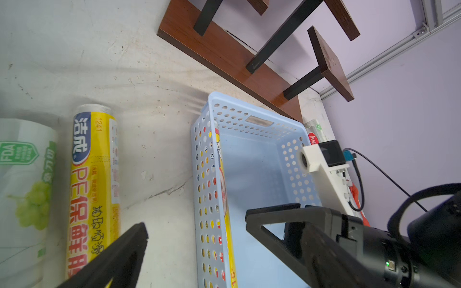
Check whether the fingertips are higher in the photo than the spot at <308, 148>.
no
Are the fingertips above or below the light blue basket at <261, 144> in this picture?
below
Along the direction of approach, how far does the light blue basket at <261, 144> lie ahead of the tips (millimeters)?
279 mm
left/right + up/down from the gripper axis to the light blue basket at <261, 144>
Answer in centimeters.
right by 8.3 cm, down by 9.1 cm
